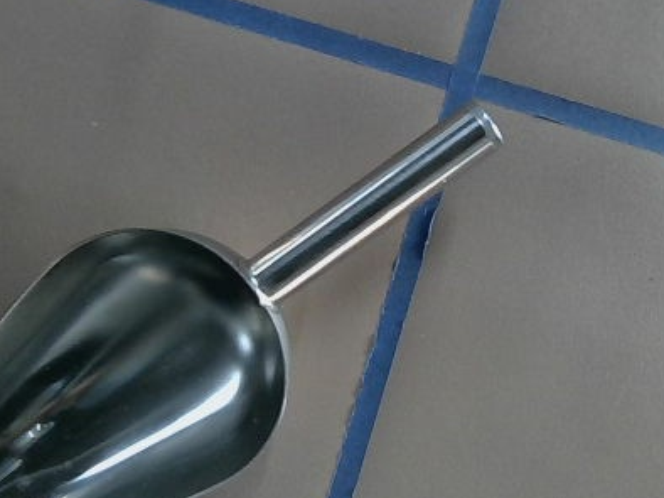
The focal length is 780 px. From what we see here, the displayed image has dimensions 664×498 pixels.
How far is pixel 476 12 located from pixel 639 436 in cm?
18.1

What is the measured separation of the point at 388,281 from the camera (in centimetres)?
30.8

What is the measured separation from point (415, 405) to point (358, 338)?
0.036m

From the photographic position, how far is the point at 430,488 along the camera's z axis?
1.018ft

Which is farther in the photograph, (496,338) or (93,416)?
(496,338)

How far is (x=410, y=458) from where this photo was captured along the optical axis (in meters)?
0.310

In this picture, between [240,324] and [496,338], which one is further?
[496,338]

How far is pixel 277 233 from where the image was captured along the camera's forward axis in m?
0.307

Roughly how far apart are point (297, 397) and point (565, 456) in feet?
0.364

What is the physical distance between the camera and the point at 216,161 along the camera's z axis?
306mm

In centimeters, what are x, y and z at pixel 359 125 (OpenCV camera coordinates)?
(1.1, -4.8, 30.7)

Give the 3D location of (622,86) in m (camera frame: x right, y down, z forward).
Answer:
(0.115, -0.064, 0.309)

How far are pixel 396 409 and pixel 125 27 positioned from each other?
0.183 m

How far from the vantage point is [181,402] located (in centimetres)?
27.9

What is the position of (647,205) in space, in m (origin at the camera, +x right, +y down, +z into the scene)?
(0.126, -0.017, 0.310)

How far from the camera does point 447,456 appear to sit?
310mm

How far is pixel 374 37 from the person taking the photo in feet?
1.005

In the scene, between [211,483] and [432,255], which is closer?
[211,483]

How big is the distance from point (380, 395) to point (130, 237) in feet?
0.381

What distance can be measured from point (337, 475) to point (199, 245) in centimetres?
11.3

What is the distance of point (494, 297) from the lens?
1.014ft
